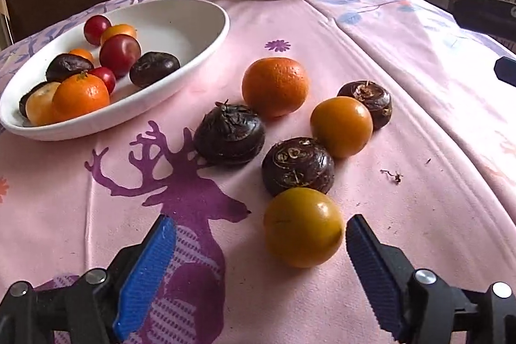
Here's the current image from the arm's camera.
Prompt: Taking the smooth white oval dish at [189, 26] as the reference, is the smooth yellow-orange fruit at [342, 127] closer or farther from the camera's point of view?
1) farther
2) closer
Response: 2) closer

Prompt: Seen from the wrist camera, is moving the smooth white oval dish at [189, 26] toward the soft pink cloth at [310, 307] a move to the right or to the left?
1) left
2) right
Response: 2) right

Prompt: Relative to where the soft pink cloth at [310, 307] is, is the large dimpled orange at [274, 87] farther from the lens or closer to it?
1) farther
2) closer
Response: 1) farther

Prompt: The smooth white oval dish at [189, 26] is the goal: which vertical direction on screen gets the large dimpled orange at [274, 87] there?
1) down
2) up
Response: 2) up

Prompt: As the frame is displayed, does the soft pink cloth at [310, 307] sit down or up from the smooth white oval dish at [189, 26]?
1) up
2) down
Response: 2) down

Prompt: I'm curious, is the large dimpled orange at [274, 87] wider than 3 cm?
1) Yes
2) No
Response: 1) Yes

